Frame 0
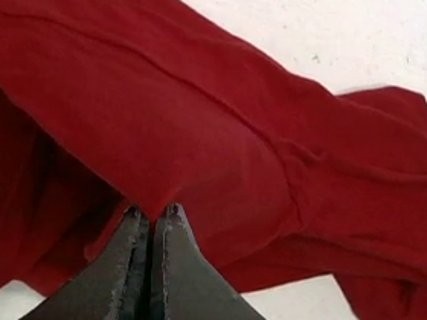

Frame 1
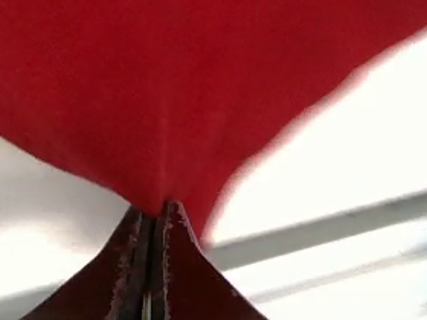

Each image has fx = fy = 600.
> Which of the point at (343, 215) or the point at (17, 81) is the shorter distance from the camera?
That's the point at (17, 81).
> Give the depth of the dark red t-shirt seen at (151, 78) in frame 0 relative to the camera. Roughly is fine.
The dark red t-shirt seen at (151, 78) in frame 0 sits about 321mm away.
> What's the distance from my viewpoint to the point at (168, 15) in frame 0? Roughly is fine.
Depth: 360mm.
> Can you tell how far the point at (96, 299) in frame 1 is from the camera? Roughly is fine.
That's 89mm.
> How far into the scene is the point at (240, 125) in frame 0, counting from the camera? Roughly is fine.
The point at (240, 125) in frame 0 sits about 361mm away.
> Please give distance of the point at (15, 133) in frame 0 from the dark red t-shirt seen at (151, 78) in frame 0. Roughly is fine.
It comes to 83mm.
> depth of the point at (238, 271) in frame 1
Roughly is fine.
Maybe 208mm.
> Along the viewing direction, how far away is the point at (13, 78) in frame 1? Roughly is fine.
152mm.
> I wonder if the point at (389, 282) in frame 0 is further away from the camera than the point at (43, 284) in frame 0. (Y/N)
Y
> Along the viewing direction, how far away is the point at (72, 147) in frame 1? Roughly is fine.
Estimated at 165mm.
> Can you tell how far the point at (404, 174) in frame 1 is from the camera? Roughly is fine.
Maybe 213mm.
